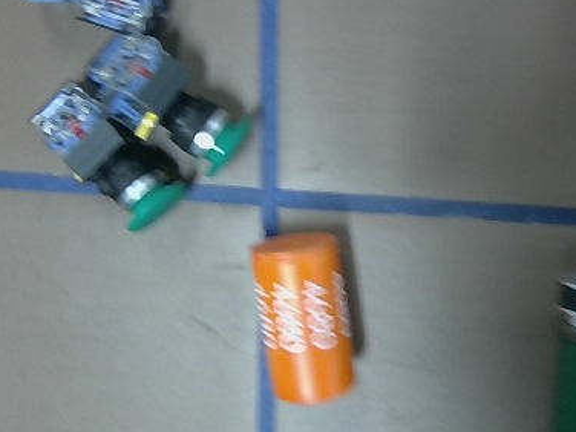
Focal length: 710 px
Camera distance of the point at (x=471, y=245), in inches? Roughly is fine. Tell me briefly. 15 in from the camera.
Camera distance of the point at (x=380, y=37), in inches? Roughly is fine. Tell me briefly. 15 in from the camera.
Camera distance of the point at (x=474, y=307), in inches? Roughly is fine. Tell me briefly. 15 in from the camera.
